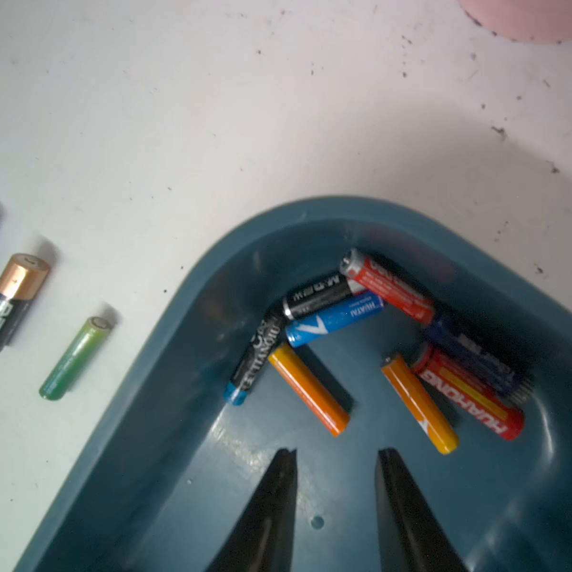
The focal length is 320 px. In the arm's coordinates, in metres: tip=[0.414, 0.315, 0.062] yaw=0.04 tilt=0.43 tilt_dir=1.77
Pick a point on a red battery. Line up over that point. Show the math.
Red battery: at (467, 393)
Going straight down, the gripper lands at: (337, 407)
Offset right in the image ≈ 0.051 m
Offset up in the image ≈ 0.009 m
Image right, in the arm's axes = (cos(yaw), sin(yaw)) = (cos(0.04), sin(0.04)) = (0.999, 0.040)
Image up, in the arm's axes = (-sin(yaw), cos(yaw)) = (-0.040, 0.999)
Move = offset right × image right + offset up × image up = 0.051 × (0.999, 0.040) + 0.009 × (-0.040, 0.999) = (0.051, 0.011) m
Goal = tip + move = (0.414, 0.315) + (0.051, 0.011) = (0.465, 0.326) m
Distance to move = √(0.051² + 0.011²) = 0.052 m
Already lined up (within 0.02 m)? 0.052 ≥ 0.02, so no
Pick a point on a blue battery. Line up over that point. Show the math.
Blue battery: at (333, 319)
Going straight down, the gripper lands at: (337, 407)
Offset right in the image ≈ -0.003 m
Offset up in the image ≈ 0.035 m
Image right, in the arm's axes = (cos(yaw), sin(yaw)) = (cos(0.04), sin(0.04)) = (0.999, 0.040)
Image up, in the arm's axes = (-sin(yaw), cos(yaw)) = (-0.040, 0.999)
Move = offset right × image right + offset up × image up = -0.003 × (0.999, 0.040) + 0.035 × (-0.040, 0.999) = (-0.004, 0.035) m
Goal = tip + move = (0.414, 0.315) + (-0.004, 0.035) = (0.410, 0.350) m
Distance to move = √((-0.004)² + 0.035²) = 0.035 m
Already lined up (within 0.02 m)? 0.035 ≥ 0.02, so no
